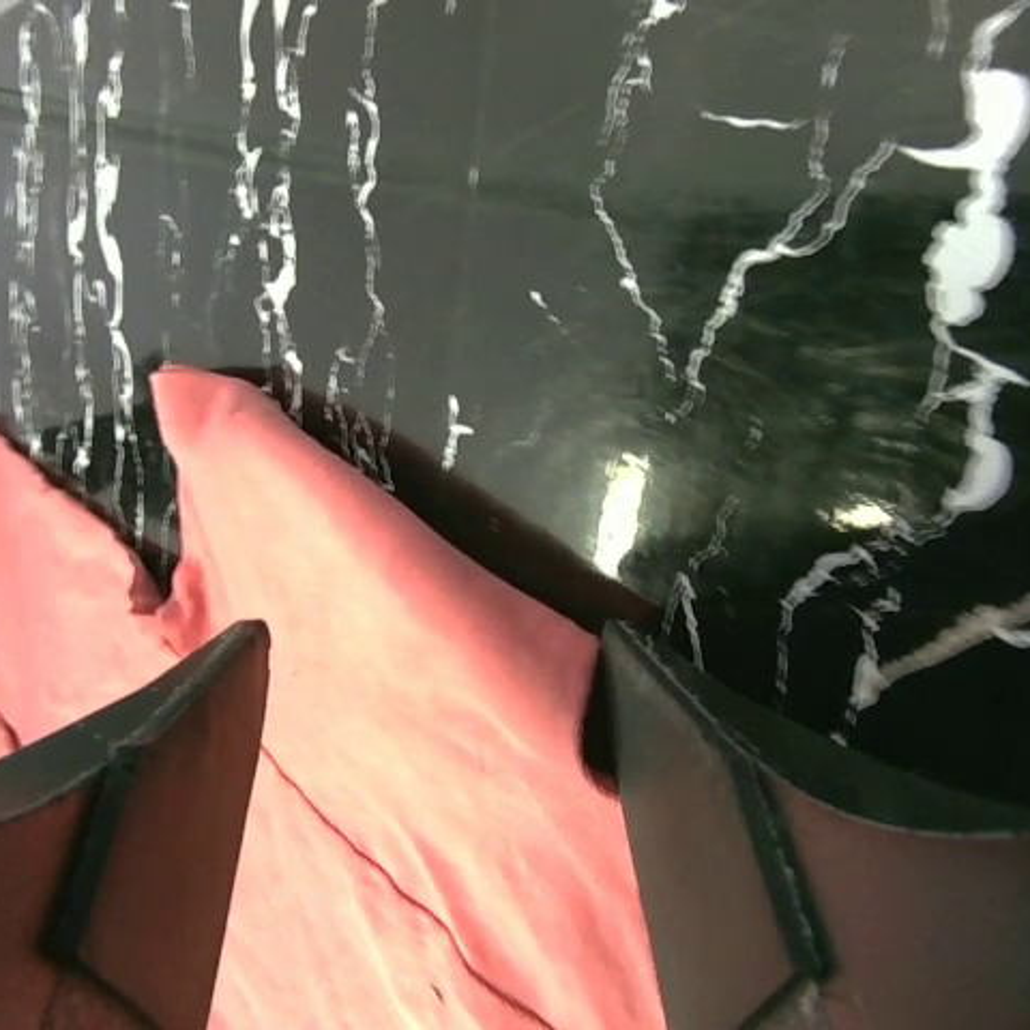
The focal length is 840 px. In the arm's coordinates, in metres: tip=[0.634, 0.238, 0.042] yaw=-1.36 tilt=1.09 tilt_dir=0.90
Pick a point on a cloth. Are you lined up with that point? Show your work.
Cloth: pixel (436, 870)
Spot straight below the gripper: (473, 625)
Error right in the picture ≈ -0.031 m
Error up in the picture ≈ -0.066 m
Picture right, in the arm's axes = (cos(yaw), sin(yaw)) = (cos(-1.36), sin(-1.36)) = (0.209, -0.978)
Picture up, in the arm's axes = (-sin(yaw), cos(yaw)) = (0.978, 0.209)
Move = error right * picture right + error up * picture up = -0.031 * (0.209, -0.978) + (-0.066) * (0.978, 0.209) = (-0.071, 0.017) m
New position = tip + move = (0.634, 0.238) + (-0.071, 0.017) = (0.563, 0.255) m
Length of the move = sqrt((-0.071)^2 + 0.017^2) = 0.073 m
Lined up (within 0.02 m)? 0.073 >= 0.02, so no
